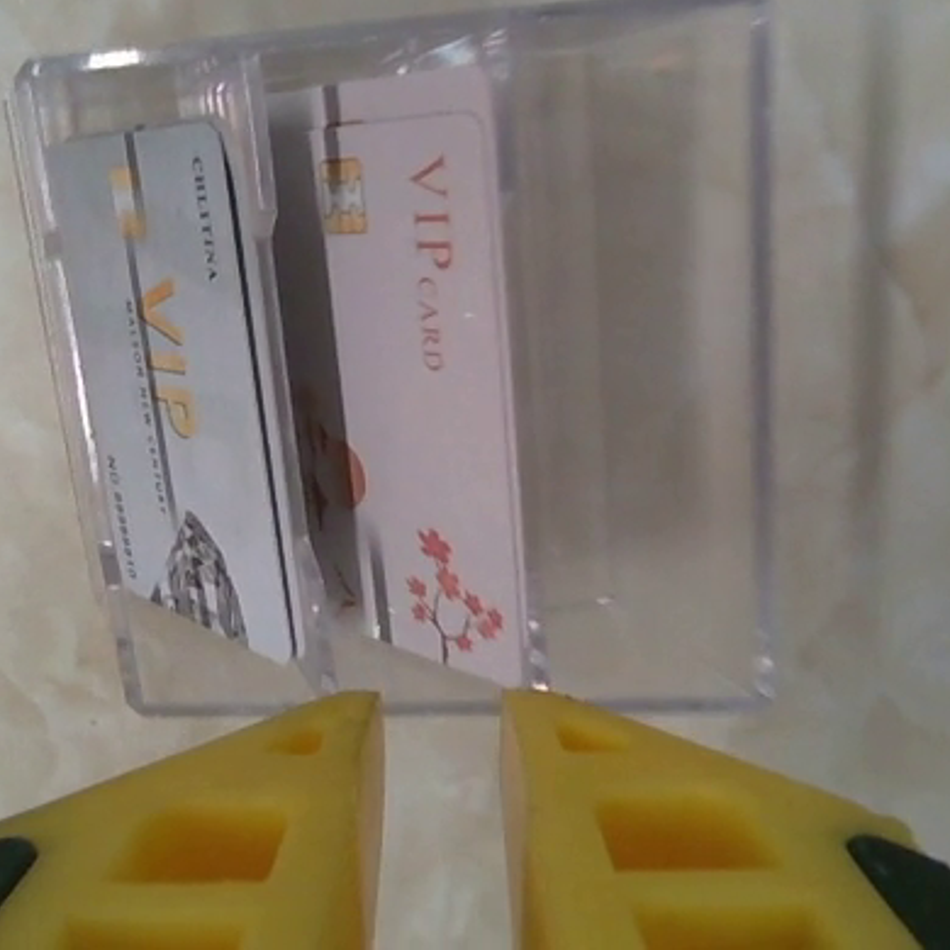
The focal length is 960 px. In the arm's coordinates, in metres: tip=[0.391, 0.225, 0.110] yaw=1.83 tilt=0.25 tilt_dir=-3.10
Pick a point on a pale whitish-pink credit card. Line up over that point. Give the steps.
Pale whitish-pink credit card: at (393, 157)
Where the gripper would land: (420, 527)
Error right in the picture ≈ -0.004 m
Error up in the picture ≈ 0.056 m
Picture right, in the arm's axes = (cos(yaw), sin(yaw)) = (cos(1.83), sin(1.83)) = (-0.256, 0.967)
Picture up, in the arm's axes = (-sin(yaw), cos(yaw)) = (-0.967, -0.256)
Move = error right × picture right + error up × picture up = -0.004 × (-0.256, 0.967) + 0.056 × (-0.967, -0.256) = (-0.053, -0.018) m
Target = tip + move = (0.391, 0.225) + (-0.053, -0.018) = (0.338, 0.207) m
Distance to move = √((-0.053)² + (-0.018)²) = 0.056 m
Lined up to begin with (within 0.02 m)? 0.056 ≥ 0.02, so no
